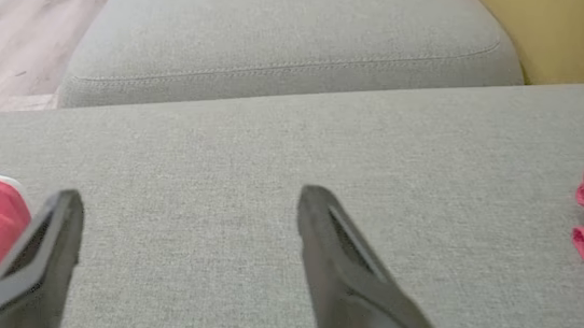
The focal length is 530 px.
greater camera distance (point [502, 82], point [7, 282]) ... point [502, 82]
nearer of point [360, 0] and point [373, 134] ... point [373, 134]
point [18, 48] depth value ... 61 in
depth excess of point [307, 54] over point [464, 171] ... 10 in
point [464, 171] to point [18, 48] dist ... 62 in
